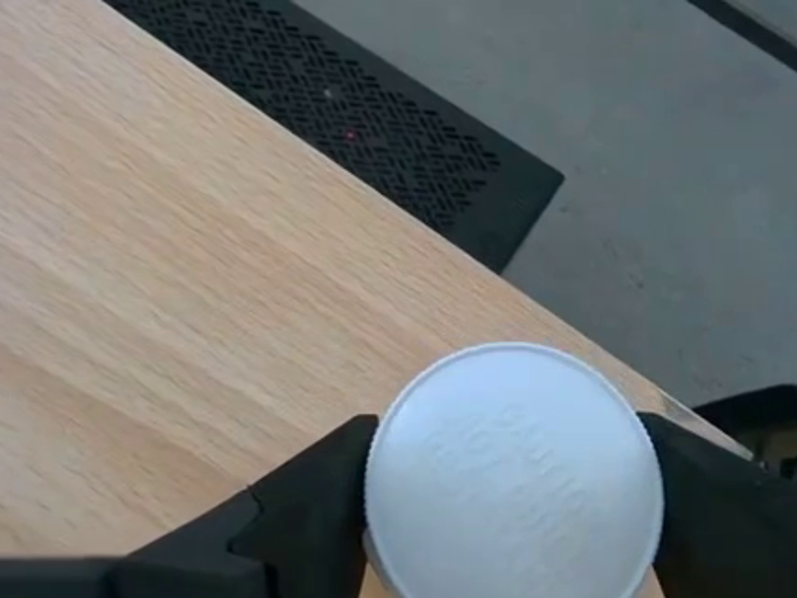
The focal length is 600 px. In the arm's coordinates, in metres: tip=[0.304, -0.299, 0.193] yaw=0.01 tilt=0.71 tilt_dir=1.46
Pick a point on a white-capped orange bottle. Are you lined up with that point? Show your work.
White-capped orange bottle: at (509, 496)
Where the gripper would land, going straight down: (505, 439)
Offset right in the image ≈ -0.005 m
Offset up in the image ≈ -0.013 m
Image right, in the arm's axes = (cos(yaw), sin(yaw)) = (cos(0.01), sin(0.01)) = (1.000, 0.010)
Image up, in the arm's axes = (-sin(yaw), cos(yaw)) = (-0.010, 1.000)
Move = offset right × image right + offset up × image up = -0.005 × (1.000, 0.010) + (-0.013) × (-0.010, 1.000) = (-0.005, -0.013) m
New position = tip + move = (0.304, -0.299) + (-0.005, -0.013) = (0.299, -0.312) m
Length of the move = √((-0.005)² + (-0.013)²) = 0.014 m
Lined up (within 0.02 m)? 0.014 < 0.02, so yes
